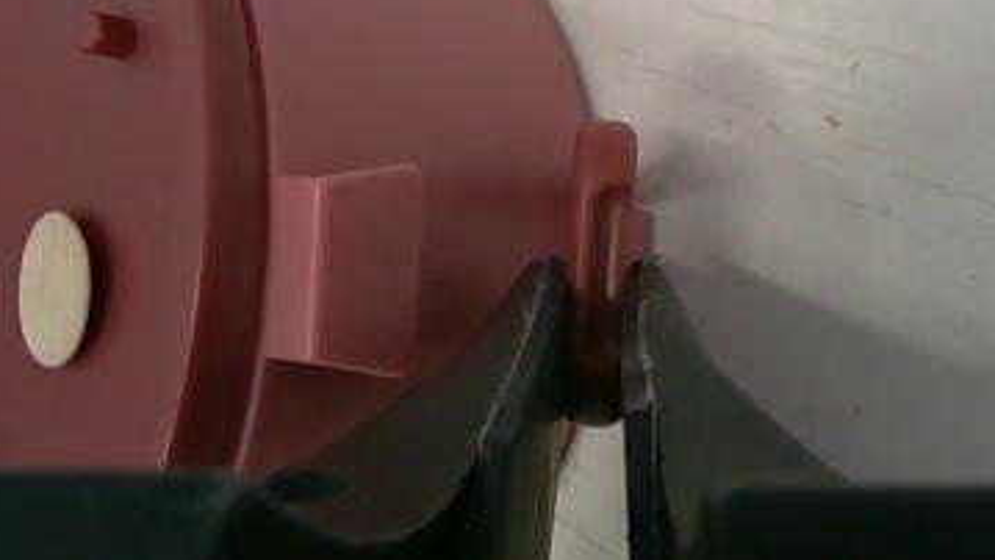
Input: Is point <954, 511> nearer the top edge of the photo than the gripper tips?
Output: no
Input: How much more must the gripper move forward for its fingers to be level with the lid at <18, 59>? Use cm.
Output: 2.8
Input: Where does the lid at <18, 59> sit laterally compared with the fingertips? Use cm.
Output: left: 8.4
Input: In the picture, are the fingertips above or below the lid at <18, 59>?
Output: below
